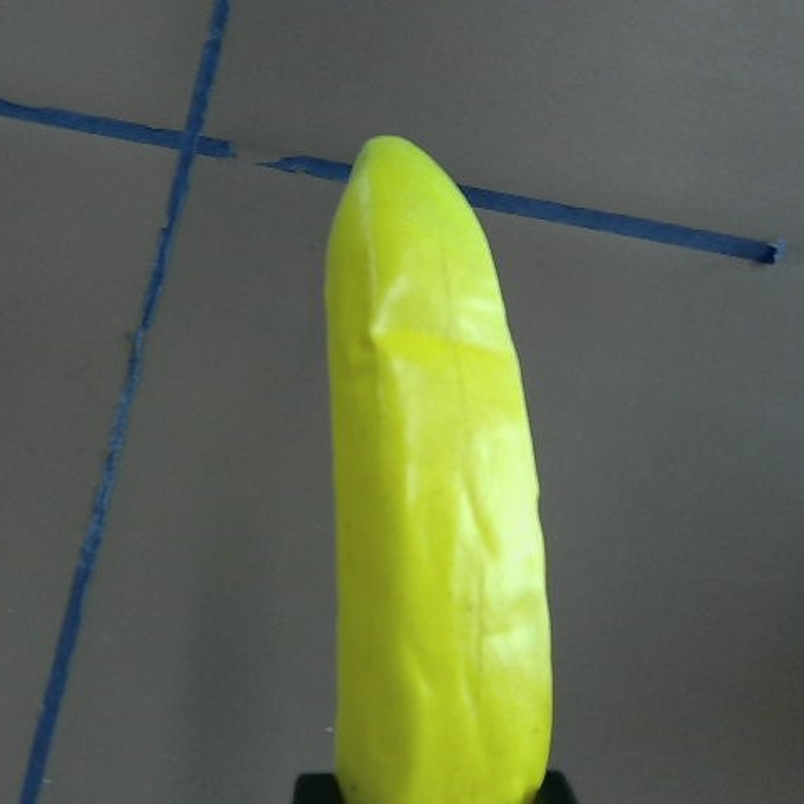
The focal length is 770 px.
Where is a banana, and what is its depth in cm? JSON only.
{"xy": [444, 620], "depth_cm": 12.0}
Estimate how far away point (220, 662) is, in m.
0.40
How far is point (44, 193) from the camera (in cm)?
42.5
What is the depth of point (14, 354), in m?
0.42
